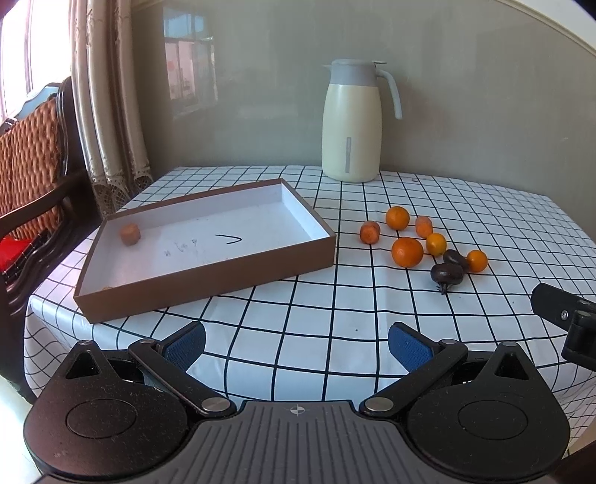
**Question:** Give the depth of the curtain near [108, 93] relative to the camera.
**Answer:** Maybe 51.1 cm.

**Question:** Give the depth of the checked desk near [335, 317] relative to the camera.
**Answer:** Maybe 28.5 cm.

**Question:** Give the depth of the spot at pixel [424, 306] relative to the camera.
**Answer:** Maybe 29.1 cm.

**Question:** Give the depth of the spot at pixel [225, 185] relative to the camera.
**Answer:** Maybe 58.3 cm.

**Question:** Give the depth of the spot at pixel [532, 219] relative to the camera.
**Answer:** Maybe 45.5 cm.

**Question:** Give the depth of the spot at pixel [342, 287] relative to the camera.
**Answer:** Maybe 32.2 cm.

